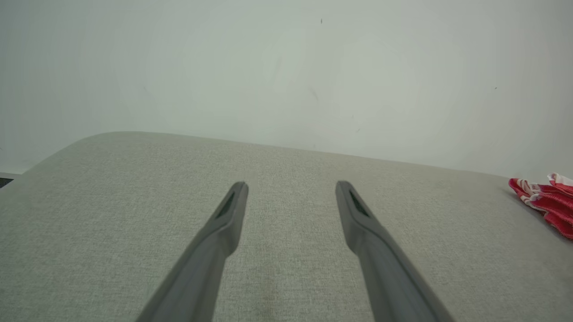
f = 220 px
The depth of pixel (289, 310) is 17 centimetres.
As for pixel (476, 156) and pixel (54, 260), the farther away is pixel (476, 156).
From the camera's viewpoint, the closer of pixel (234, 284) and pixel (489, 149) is pixel (234, 284).
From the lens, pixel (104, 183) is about 26 centimetres away.
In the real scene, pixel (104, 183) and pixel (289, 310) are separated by 25 centimetres, point to point.
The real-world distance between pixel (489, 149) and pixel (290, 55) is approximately 74 centimetres.
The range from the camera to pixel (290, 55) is 53 centimetres.
